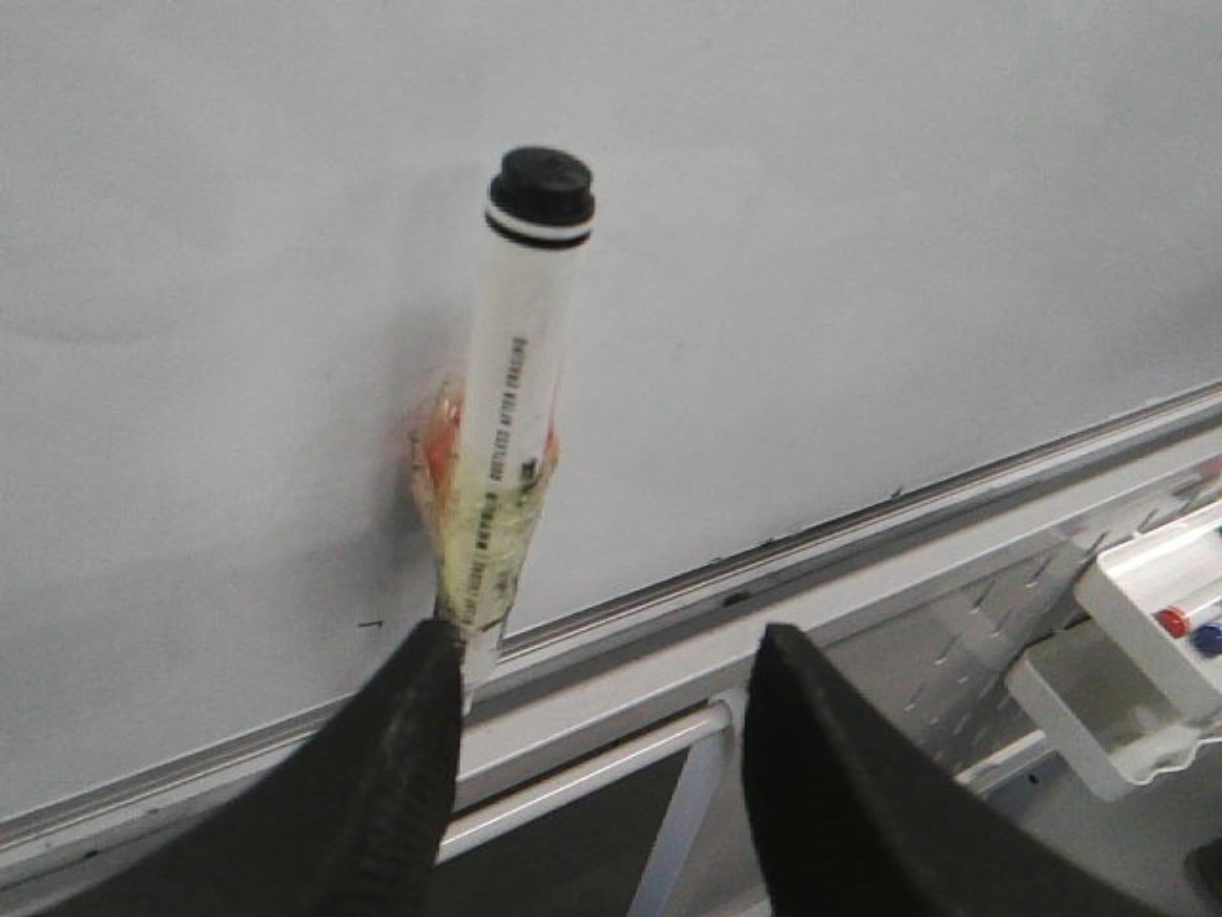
Prompt: How broad is the black cap, in inches?
Response: 0.5

Prompt: What's the distance from my viewpoint to the black cap, in inches?
Response: 5.0

